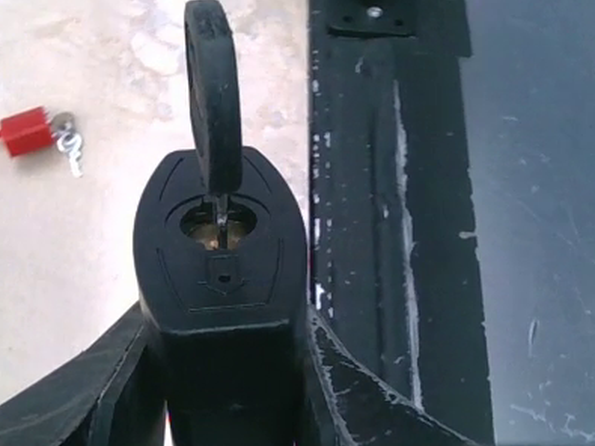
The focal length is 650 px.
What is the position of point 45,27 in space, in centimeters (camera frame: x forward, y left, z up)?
(46.8, 18.8, 14.5)

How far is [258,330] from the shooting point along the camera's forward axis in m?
0.094

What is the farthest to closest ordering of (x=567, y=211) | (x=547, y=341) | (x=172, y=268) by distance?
(x=567, y=211) > (x=547, y=341) > (x=172, y=268)

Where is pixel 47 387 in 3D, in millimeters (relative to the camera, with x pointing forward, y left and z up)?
(90, 35, -23)

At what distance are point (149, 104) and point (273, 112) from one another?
0.292 feet

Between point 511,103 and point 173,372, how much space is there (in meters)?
0.446

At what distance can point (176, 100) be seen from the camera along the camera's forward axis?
0.462 metres

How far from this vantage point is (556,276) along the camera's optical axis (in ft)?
1.464

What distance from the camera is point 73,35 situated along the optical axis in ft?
1.540

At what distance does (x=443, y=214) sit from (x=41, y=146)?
27.6cm

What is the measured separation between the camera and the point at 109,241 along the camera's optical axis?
0.419 metres

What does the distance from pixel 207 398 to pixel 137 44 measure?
1.378 ft

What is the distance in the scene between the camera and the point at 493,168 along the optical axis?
0.469 meters

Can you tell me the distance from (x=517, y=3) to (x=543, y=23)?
2.6 centimetres

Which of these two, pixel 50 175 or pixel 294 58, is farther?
pixel 294 58

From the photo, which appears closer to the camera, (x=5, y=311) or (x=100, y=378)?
(x=100, y=378)

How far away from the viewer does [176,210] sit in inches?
4.21

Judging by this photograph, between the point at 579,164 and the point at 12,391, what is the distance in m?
0.414

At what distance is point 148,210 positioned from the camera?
108mm

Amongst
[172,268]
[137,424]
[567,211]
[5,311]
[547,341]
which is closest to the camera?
[137,424]

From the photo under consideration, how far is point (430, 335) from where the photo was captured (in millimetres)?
420

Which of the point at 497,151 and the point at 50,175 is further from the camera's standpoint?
the point at 497,151

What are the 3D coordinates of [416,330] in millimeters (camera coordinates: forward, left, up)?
(420, -75, -69)
